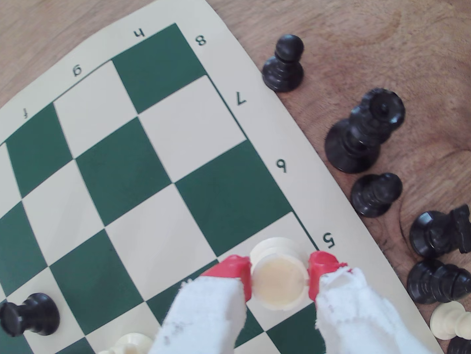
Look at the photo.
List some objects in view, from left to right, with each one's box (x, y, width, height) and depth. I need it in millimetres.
- black chess pawn: [262, 34, 42, 58], 173 mm
- black chess pawn: [325, 88, 80, 86], 162 mm
- black chess pawn: [351, 173, 52, 45], 161 mm

